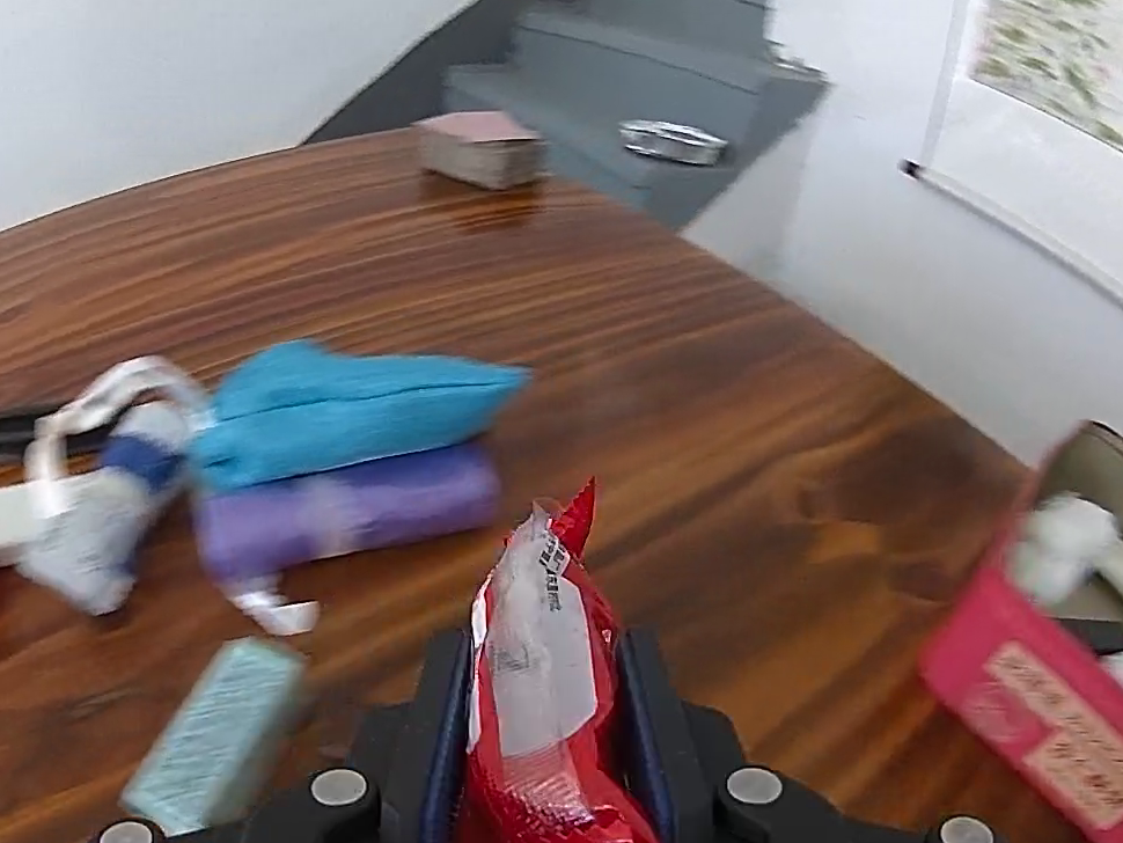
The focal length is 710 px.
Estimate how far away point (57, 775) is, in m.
0.183
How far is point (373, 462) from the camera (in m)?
0.261
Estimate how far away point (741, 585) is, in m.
0.271
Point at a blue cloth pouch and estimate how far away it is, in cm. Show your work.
Location: (301, 409)
Opposite edges: (346, 355), (368, 460)
Apparent span = sqrt((368 - 346)^2 + (460 - 355)^2) = 107 px
Real span ≈ 3.8 cm
Distance = focal length * real span / apparent span = 710 * 3.8 / 107 = 25.2 cm
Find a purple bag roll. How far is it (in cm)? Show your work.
Location: (262, 528)
Opposite edges: (339, 469), (355, 550)
Apparent span = sqrt((355 - 339)^2 + (550 - 469)^2) = 83 px
Real span ≈ 3.0 cm
Distance = focal length * real span / apparent span = 710 * 3.0 / 83 = 25.7 cm
